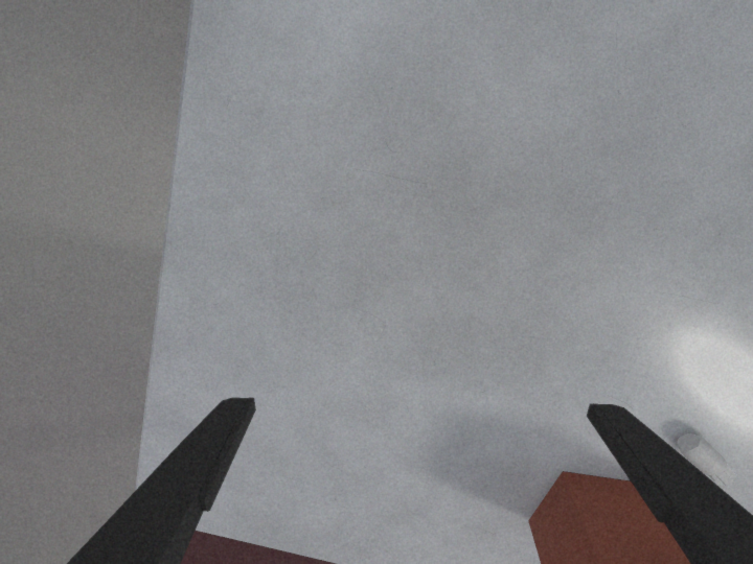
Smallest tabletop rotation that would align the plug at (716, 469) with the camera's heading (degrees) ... 52°
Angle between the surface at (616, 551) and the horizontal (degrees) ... 90°
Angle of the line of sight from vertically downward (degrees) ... 30°
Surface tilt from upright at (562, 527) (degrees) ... 0°
